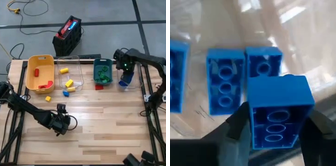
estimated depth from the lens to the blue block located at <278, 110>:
0.076 m.
